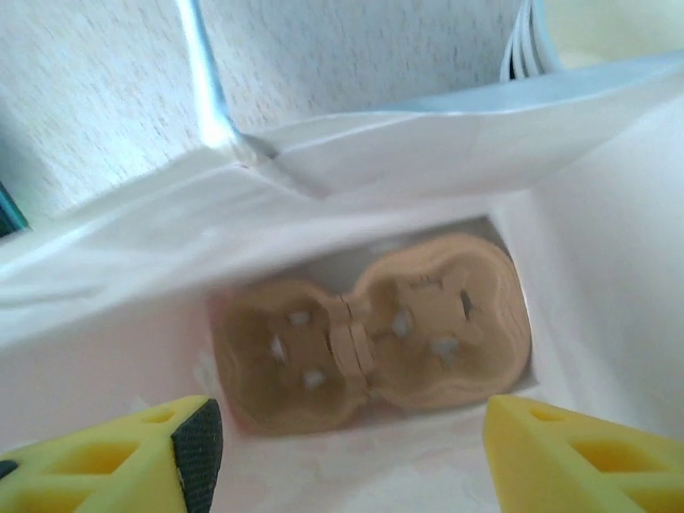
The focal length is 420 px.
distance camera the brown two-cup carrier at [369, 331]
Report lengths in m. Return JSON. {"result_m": 0.275}
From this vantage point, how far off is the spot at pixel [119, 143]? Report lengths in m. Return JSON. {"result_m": 0.371}
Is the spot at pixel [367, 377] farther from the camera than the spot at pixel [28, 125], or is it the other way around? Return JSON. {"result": "spot at pixel [28, 125]"}
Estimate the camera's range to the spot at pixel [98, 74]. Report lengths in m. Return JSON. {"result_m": 0.375}
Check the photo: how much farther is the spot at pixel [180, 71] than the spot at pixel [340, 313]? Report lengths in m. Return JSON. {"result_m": 0.081}
